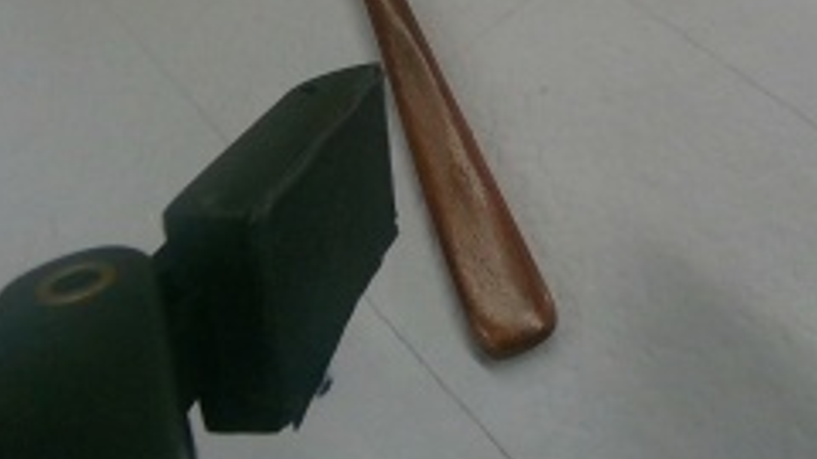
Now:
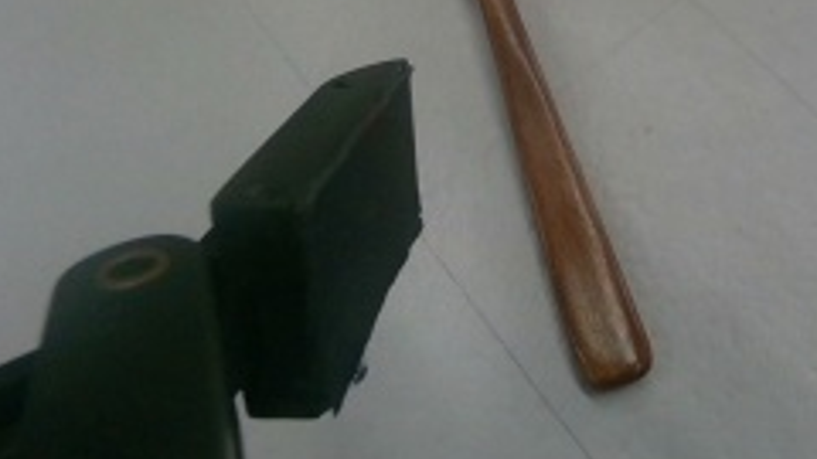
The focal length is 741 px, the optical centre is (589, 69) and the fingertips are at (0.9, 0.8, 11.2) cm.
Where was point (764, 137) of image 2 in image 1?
[667, 87]
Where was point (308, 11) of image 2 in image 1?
[177, 11]
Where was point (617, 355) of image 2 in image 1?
[518, 321]
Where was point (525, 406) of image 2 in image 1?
[416, 388]
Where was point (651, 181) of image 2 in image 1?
[549, 140]
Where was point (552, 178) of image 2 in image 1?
[440, 146]
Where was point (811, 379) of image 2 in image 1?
[738, 324]
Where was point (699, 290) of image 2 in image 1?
[607, 244]
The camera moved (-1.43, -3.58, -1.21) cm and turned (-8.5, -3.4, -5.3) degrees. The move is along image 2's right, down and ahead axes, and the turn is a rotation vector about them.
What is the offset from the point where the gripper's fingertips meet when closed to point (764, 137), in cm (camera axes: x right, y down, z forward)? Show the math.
Match in image 1: (667, 87)
Lens distortion: small
With the camera's turn undone = (667, 87) rotated by (8.5, 3.4, 5.3) degrees = (716, -14)
Parallax in y = -14 − 137 = -151 px
Pixels from centre = -14 − 69 = -83 px
Depth = (focal length × move down − pixels from centre × move ahead) / parallax = (741 × (-3.58) − (-83) × (-1.21)) / (-151) = (-2652.78 − 100.43) / (-151) = -2753.21 / (-151) = 18.2 cm
Right of the camera = (x − centre x) × depth / focal length = (764 − 589) × 18.2 / 741 = 4.3 cm
Down from the camera = (y − centre y) × depth / focal length = (137 − 69) × 18.2 / 741 = 1.7 cm
Offset = (right, down, depth) − fingertips = (4.3, 1.7, 18.2) − (0.9, 0.8, 11.2) = (3.4, 0.9, 7.0) cm
Between the fingers? no
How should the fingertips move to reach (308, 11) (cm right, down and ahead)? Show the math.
Match in image 1: (177, 11)
Lens distortion: small
With the camera's turn undone = (177, 11) rotated by (8.5, 3.4, 5.3) degrees = (235, -134)
Parallax in y = -134 − 11 = -145 px
Pixels from centre = -134 − 69 = -203 px
Depth = (focal length × move down − pixels from centre × move ahead) / parallax = (741 × (-3.58) − (-203) × (-1.21)) / (-145) = (-2652.78 − 245.63) / (-145) = -2898.41 / (-145) = 20.0 cm
Right of the camera = (x − centre x) × depth / focal length = (308 − 589) × 20.0 / 741 = -7.6 cm
Down from the camera = (y − centre y) × depth / focal length = (11 − 69) × 20.0 / 741 = -1.6 cm
Offset = (right, down, depth) − fingertips = (-7.6, -1.6, 20.0) − (0.9, 0.8, 11.2) = (-8.5, -2.4, 8.8) cm
Between the fingers? no
